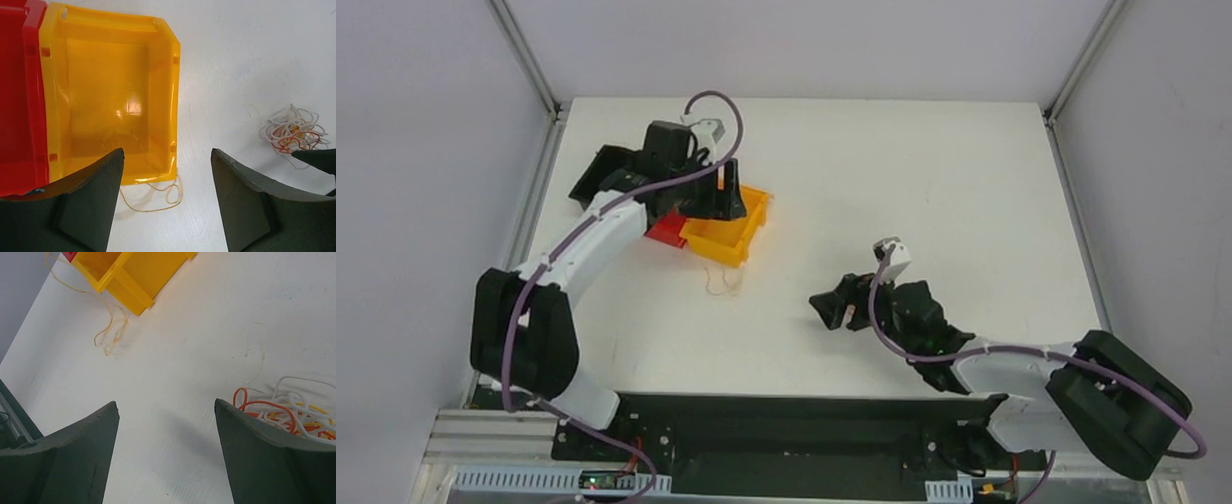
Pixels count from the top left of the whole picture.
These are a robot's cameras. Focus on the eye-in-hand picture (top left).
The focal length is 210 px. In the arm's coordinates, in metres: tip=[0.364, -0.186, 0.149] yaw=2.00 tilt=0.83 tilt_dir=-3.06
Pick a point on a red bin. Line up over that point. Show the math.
Red bin: pixel (18, 99)
Where the gripper would land: (133, 130)
Error right in the picture ≈ -0.126 m
Error up in the picture ≈ 0.039 m
Picture right, in the arm's axes = (cos(yaw), sin(yaw)) = (cos(2.00), sin(2.00)) = (-0.416, 0.909)
Picture up, in the arm's axes = (-sin(yaw), cos(yaw)) = (-0.909, -0.416)
Move = error right × picture right + error up × picture up = -0.126 × (-0.416, 0.909) + 0.039 × (-0.909, -0.416) = (0.017, -0.131) m
Target = tip + move = (0.364, -0.186) + (0.017, -0.131) = (0.381, -0.317) m
Length of the move = √(0.017² + (-0.131)²) = 0.132 m
Lined up already (within 0.02 m)? 0.132 ≥ 0.02, so no
